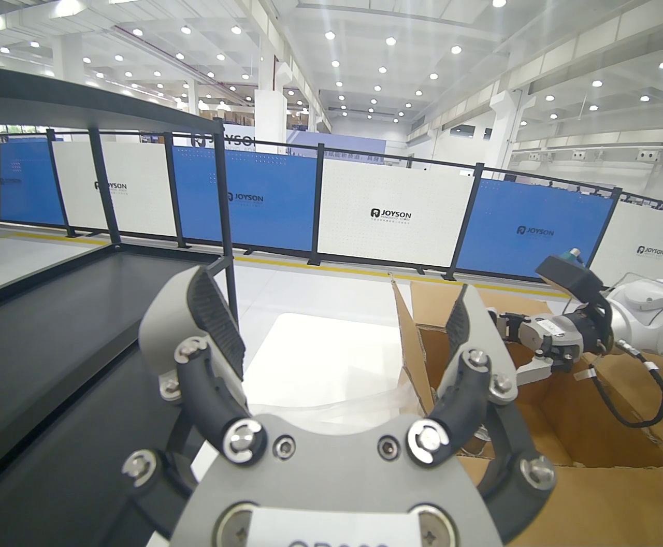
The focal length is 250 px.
Query: Please report the distance between the lens and the surface at (405, 37). Give it in meters. Leave out the unit.
Result: 3.83
Query: The surface at (503, 121) vs the surface at (402, 249), which is nearer the lens?
Result: surface at (402, 249)
Query: If you measured from the camera, would the surface at (341, 31) or the surface at (496, 14) be closer?
Result: surface at (496, 14)
Query: What's the range from the camera to the surface at (297, 34) in meters? Leave out the unit.
Result: 3.89
